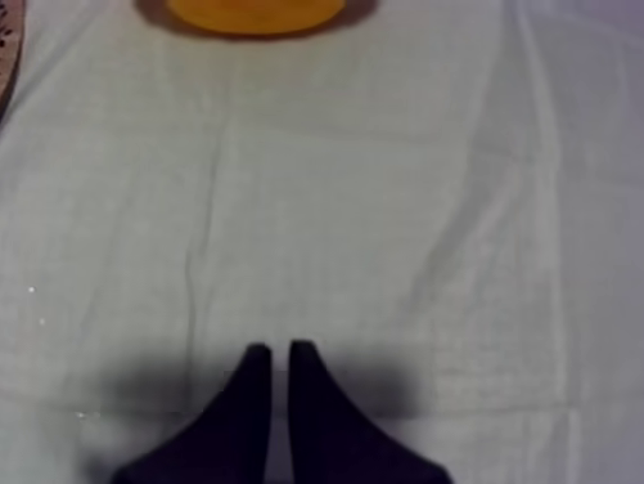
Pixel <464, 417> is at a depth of 26.2 centimeters.
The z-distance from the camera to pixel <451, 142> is 31.6 centimeters.
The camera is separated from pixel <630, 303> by 30.5 centimeters.
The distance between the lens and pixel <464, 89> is 33.2 centimeters.
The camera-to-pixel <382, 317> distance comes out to 27.2 centimeters.
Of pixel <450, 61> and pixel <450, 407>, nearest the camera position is pixel <450, 407>.
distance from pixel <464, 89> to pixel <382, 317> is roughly 17.4 centimeters
